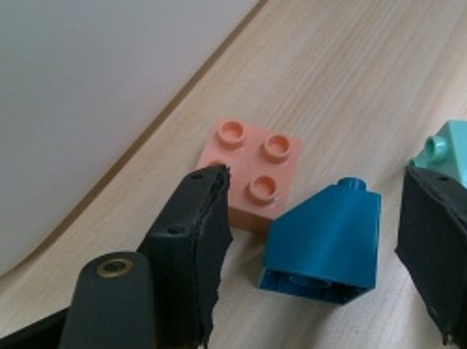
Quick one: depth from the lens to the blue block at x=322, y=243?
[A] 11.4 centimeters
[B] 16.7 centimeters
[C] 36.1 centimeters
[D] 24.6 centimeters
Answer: A
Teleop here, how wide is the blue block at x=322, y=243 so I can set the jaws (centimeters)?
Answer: 2.9 centimeters
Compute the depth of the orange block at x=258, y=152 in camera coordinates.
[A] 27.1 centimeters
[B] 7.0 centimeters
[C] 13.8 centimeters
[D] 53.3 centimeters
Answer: C
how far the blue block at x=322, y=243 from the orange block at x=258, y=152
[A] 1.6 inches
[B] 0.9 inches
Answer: A
